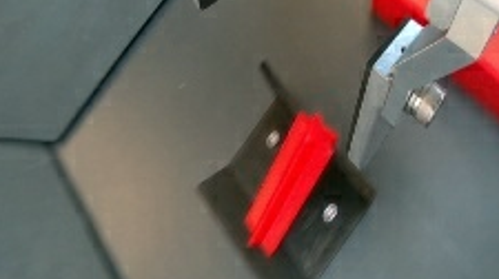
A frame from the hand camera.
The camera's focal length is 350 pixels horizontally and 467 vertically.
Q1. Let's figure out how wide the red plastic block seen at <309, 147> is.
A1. 3.9 cm.

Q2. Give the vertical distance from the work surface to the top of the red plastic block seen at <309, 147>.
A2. 8.6 cm.

